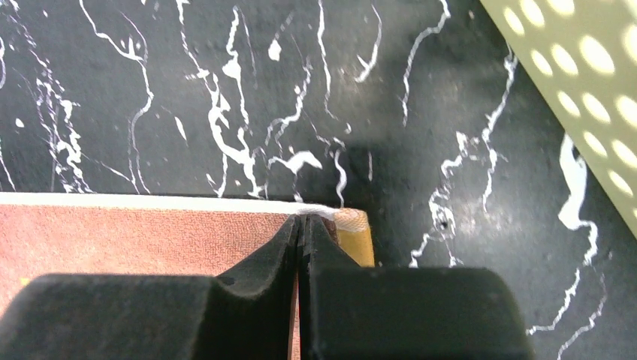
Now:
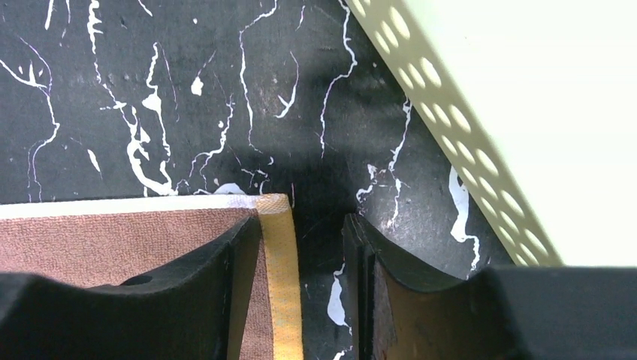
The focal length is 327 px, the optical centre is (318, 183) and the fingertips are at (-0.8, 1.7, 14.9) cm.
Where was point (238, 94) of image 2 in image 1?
[315, 56]
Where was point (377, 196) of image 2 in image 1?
[467, 169]
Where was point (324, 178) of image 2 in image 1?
[406, 147]
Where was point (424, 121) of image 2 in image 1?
[533, 77]
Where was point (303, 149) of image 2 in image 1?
[383, 115]
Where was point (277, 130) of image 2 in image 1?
[355, 94]
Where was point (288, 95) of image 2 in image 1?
[368, 55]
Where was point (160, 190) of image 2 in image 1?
[238, 157]
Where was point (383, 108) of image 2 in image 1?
[479, 66]
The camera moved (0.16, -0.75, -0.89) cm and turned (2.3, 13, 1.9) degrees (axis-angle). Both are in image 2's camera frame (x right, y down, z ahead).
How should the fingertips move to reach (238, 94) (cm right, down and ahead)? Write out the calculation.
Same point in image 1: (315, 56)
Lens distortion: small
Without the rotation = (315, 56) rotated by (-2.3, -13, -1.9) degrees = (236, 69)
Shift in y = 69 − 94 = -25 px
Pixels from centre = 69 − 183 = -114 px
Depth = (focal length × move down − pixels from centre × move ahead) ÷ shift = (327 × (-0.75) − (-114) × (-0.89)) ÷ (-25) = (-245.25 − 101.46) ÷ (-25) = -346.71 ÷ (-25) = 13.9 cm
Right of the camera = (x − centre x) × depth ÷ focal length = (238 − 318) × 13.9 ÷ 327 = -3.4 cm
Down from the camera = (y − centre y) × depth ÷ focal length = (94 − 183) × 13.9 ÷ 327 = -3.8 cm
Offset = (right, down, depth) − fingertips = (-3.4, -3.8, 13.9) − (-0.8, 1.7, 14.9) = (-2.6, -5.5, -1.0) cm
Between the fingers? no
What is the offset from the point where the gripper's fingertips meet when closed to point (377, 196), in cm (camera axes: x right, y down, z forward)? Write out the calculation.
Same point in image 1: (467, 169)
Lens distortion: small
Without the rotation = (467, 169) rotated by (-2.3, -13, -1.9) degrees = (384, 179)
Shift in y = 179 − 196 = -17 px
Pixels from centre = 179 − 183 = -4 px
Depth = (focal length × move down − pixels from centre × move ahead) ÷ shift = (327 × (-0.75) − (-4) × (-0.89)) ÷ (-17) = (-245.25 − 3.56) ÷ (-17) = -248.81 ÷ (-17) = 14.6 cm
Right of the camera = (x − centre x) × depth ÷ focal length = (377 − 318) × 14.6 ÷ 327 = 2.6 cm
Down from the camera = (y − centre y) × depth ÷ focal length = (196 − 183) × 14.6 ÷ 327 = 0.6 cm
Offset = (right, down, depth) − fingertips = (2.6, 0.6, 14.6) − (-0.8, 1.7, 14.9) = (3.4, -1.1, -0.3) cm
Between the fingers? maybe
